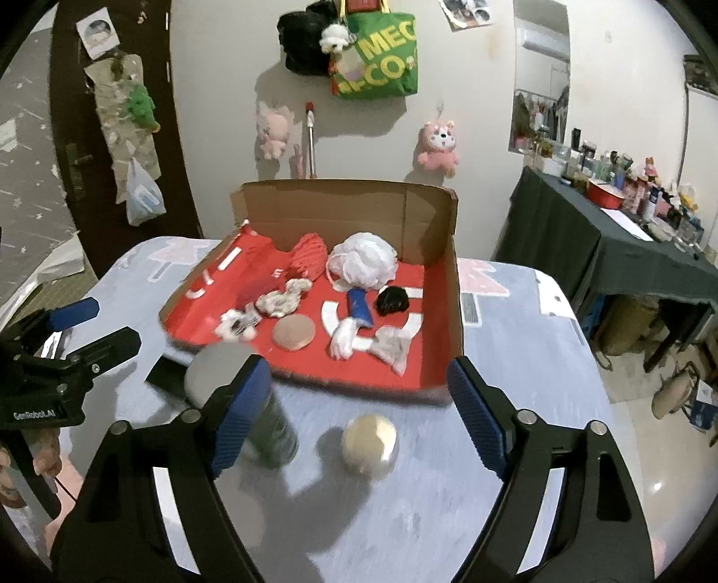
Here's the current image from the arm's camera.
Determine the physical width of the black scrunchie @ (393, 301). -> 4.7 cm
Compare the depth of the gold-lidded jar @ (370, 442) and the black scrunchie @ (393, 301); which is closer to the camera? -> The gold-lidded jar
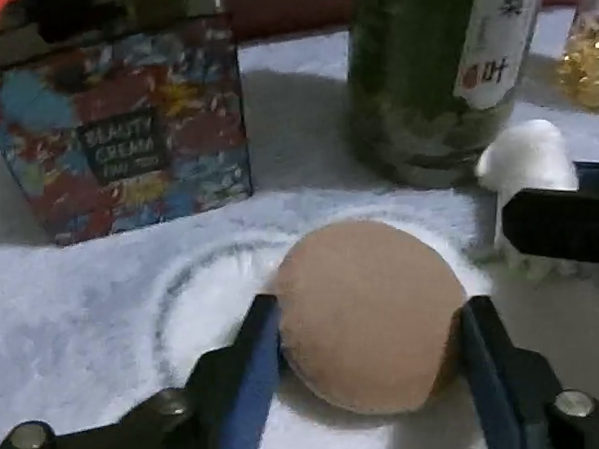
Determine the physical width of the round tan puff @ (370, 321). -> 4.6 cm
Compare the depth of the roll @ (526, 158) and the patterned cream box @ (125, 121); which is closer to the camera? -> The patterned cream box
